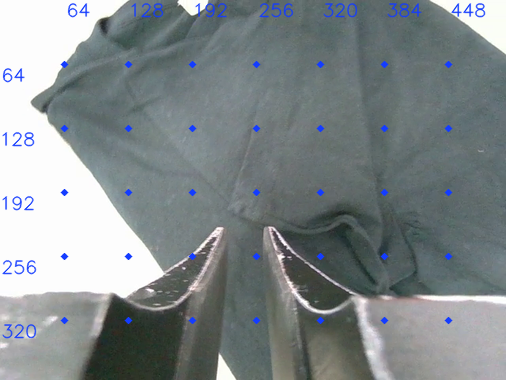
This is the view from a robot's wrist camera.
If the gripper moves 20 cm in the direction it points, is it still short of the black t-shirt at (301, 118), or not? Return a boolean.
False
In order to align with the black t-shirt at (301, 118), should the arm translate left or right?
My answer: right.
